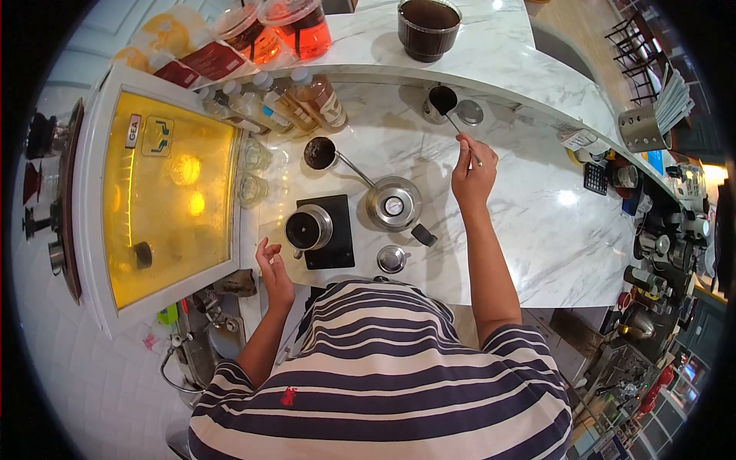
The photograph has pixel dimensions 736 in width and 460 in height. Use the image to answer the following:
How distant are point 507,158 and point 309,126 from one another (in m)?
0.526

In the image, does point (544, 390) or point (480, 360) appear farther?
point (480, 360)

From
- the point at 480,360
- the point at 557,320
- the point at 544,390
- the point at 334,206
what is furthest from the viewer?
the point at 557,320

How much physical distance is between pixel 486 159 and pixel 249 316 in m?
0.784

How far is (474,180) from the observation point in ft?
1.145

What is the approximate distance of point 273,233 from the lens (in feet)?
1.993

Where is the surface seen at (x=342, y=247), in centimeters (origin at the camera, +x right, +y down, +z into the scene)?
(-7.6, 2.1, 57.4)

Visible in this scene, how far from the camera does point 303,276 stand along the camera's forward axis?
623mm

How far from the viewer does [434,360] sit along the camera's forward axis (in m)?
0.238

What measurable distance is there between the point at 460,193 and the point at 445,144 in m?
0.229

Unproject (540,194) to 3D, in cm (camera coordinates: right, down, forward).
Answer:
(46.8, -12.4, 53.3)

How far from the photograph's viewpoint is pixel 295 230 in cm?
45.1

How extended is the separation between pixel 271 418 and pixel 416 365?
16.7cm

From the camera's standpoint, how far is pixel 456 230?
1.873ft

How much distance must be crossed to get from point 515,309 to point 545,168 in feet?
1.425

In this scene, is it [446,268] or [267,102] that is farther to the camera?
[446,268]

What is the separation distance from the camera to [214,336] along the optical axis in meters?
0.889

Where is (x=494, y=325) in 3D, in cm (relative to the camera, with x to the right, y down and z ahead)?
(21.8, 15.5, 36.3)

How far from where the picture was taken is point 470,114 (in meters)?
0.529

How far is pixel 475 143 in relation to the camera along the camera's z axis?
0.341m

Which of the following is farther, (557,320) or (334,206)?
(557,320)

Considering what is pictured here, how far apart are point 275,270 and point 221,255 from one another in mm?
227

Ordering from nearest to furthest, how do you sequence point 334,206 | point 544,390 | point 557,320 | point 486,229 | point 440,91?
1. point 544,390
2. point 486,229
3. point 440,91
4. point 334,206
5. point 557,320
